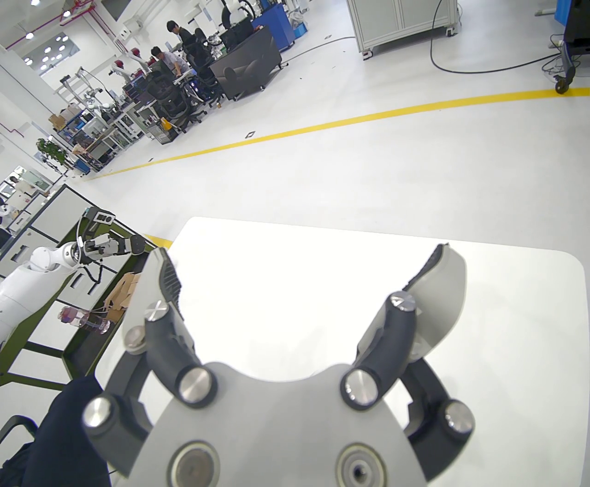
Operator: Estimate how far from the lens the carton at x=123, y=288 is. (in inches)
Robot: 40.0 inches.
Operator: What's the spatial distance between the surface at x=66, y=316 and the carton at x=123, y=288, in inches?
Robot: 9.2 inches.
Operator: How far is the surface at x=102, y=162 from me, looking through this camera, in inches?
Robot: 181.1 inches.
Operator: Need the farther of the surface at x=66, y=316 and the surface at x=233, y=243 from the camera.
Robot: The surface at x=66, y=316.
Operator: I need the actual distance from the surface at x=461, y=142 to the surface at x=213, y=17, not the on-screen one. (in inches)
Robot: 155.9 inches.
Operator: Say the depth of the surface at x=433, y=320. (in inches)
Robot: 2.9 inches.
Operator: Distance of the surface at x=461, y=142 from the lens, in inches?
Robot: 48.5 inches.
